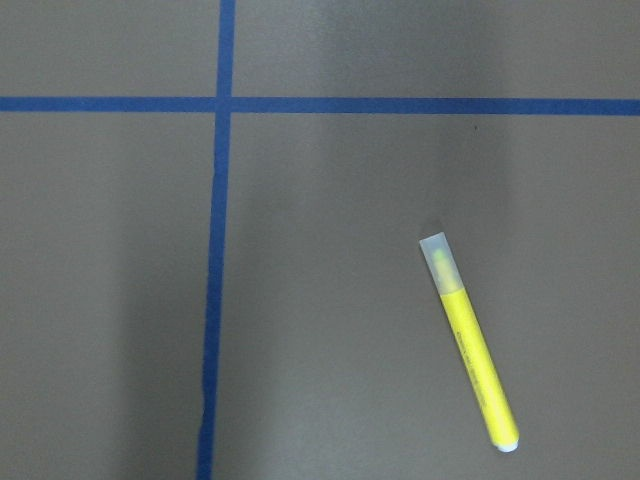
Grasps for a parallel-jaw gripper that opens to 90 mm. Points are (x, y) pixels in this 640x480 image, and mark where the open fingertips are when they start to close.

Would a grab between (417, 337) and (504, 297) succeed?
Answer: Yes

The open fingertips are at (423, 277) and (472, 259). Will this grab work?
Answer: No

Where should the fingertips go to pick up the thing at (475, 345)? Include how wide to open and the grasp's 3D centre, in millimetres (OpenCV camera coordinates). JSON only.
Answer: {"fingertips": [[439, 350], [498, 330]], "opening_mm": 38, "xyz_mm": [92, 63, 286]}

